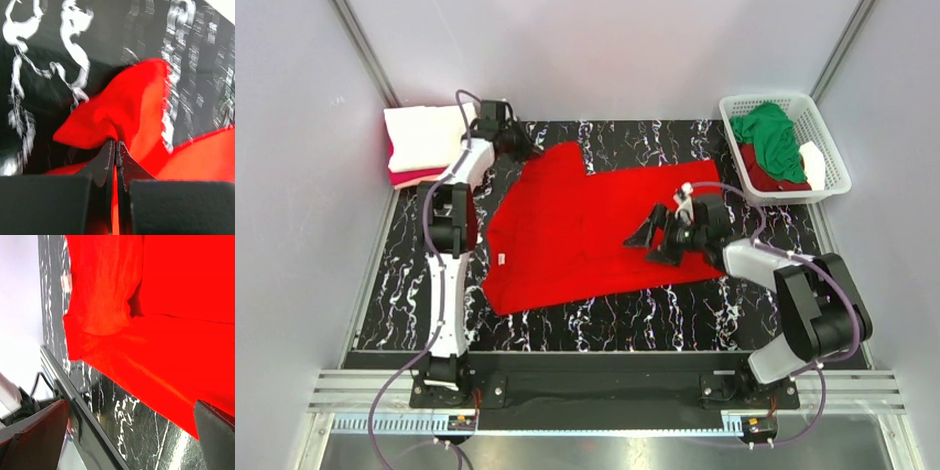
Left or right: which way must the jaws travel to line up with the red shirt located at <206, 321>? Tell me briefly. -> Hmm, right.
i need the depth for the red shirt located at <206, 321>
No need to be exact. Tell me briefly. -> About 17 centimetres.
